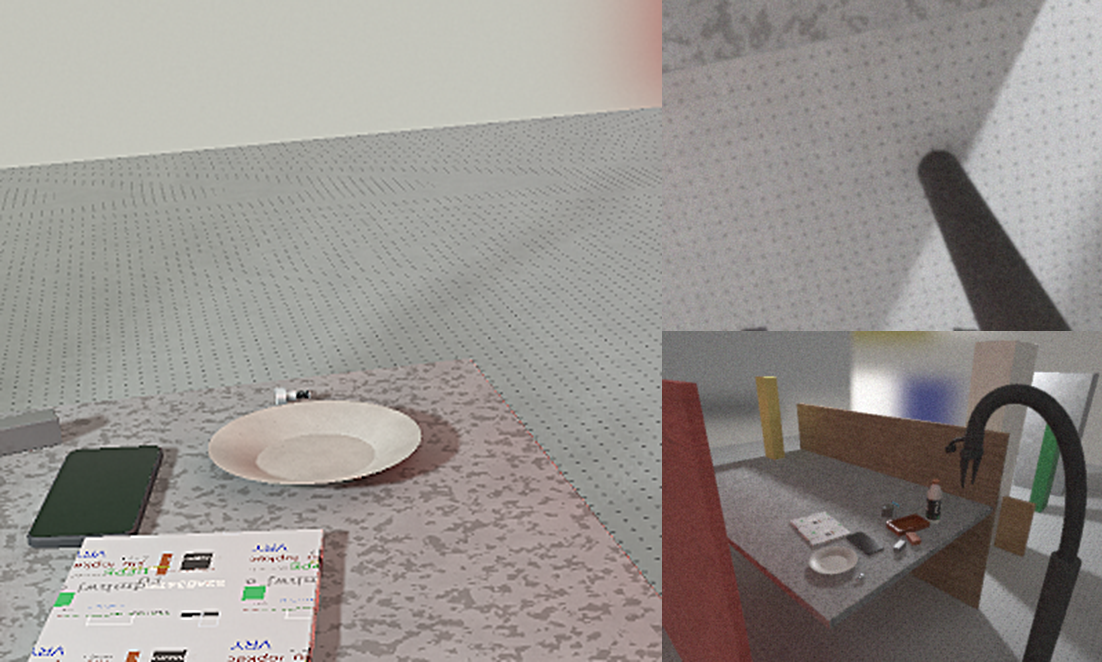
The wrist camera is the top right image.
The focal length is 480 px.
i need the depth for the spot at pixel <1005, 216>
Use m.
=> approx. 1.051 m
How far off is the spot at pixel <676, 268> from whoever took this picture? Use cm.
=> approx. 103.2 cm
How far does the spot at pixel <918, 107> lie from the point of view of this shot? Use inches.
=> approx. 37.3 in
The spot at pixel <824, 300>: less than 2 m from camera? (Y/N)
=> Y
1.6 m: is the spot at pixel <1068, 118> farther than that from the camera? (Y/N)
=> N
